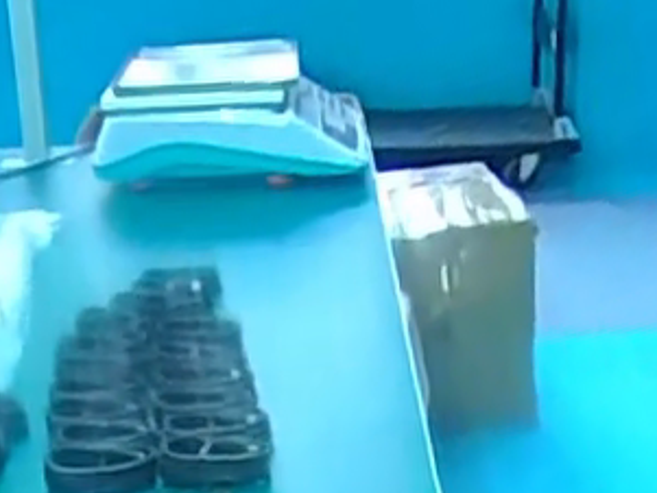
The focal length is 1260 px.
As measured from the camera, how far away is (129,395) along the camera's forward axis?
91.4cm

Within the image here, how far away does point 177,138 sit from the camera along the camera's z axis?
4.597 ft

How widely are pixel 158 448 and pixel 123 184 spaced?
1.949 feet

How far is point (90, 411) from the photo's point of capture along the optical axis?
2.924 ft

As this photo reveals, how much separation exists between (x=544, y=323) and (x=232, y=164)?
161.9 cm

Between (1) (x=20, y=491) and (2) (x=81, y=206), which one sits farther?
(2) (x=81, y=206)

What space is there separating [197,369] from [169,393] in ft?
0.127

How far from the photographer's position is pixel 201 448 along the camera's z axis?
82.2cm

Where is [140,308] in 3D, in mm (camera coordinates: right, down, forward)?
(-156, 52, 1040)

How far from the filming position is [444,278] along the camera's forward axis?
242.4cm

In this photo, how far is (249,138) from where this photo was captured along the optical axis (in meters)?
1.413

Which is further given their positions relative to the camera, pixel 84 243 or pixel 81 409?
pixel 84 243

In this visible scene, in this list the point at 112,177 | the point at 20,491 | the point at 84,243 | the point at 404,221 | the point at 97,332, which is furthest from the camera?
the point at 404,221

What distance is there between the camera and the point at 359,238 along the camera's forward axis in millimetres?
1332

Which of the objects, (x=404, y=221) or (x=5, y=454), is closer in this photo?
(x=5, y=454)

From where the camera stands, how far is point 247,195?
55.27 inches

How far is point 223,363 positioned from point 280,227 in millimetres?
340

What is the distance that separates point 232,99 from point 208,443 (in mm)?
643

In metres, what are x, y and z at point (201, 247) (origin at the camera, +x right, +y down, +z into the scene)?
(-0.129, 0.001, 1.279)

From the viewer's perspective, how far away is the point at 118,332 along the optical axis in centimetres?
98.8

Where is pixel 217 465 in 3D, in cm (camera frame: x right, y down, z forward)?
(-7.2, 14.2, 81.1)

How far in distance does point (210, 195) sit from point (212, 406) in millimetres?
534

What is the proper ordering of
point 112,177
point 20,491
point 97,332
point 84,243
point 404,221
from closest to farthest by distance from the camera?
1. point 20,491
2. point 97,332
3. point 84,243
4. point 112,177
5. point 404,221
